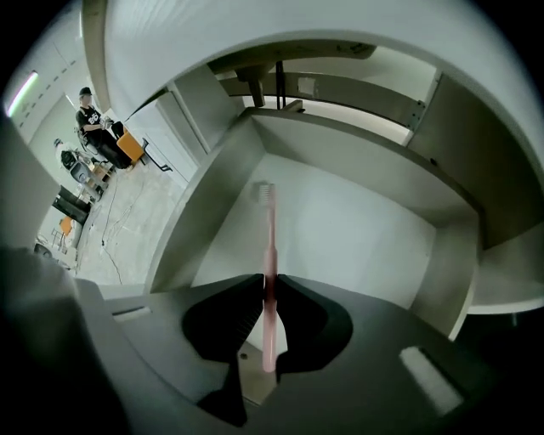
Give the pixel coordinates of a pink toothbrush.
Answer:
(269, 246)

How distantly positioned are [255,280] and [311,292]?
4.3 centimetres

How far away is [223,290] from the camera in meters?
0.069

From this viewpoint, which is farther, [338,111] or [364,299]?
[338,111]

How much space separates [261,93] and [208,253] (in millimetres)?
325

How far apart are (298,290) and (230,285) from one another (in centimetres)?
4.6

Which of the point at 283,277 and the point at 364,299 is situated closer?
the point at 364,299

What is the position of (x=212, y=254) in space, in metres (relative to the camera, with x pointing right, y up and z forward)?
(-0.072, -0.049, 0.141)

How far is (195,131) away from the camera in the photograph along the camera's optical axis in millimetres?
97

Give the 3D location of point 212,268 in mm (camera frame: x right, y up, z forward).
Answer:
(-71, -65, 137)

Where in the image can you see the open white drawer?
[340,228]

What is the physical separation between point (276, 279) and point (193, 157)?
0.466ft

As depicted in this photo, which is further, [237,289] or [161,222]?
[161,222]

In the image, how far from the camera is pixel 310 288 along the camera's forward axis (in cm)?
7.8

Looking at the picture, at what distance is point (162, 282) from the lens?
98 mm

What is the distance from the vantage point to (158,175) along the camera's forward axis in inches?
43.36

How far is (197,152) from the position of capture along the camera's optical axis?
114 millimetres

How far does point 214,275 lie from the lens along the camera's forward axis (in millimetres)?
134

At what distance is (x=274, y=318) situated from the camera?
0.097m
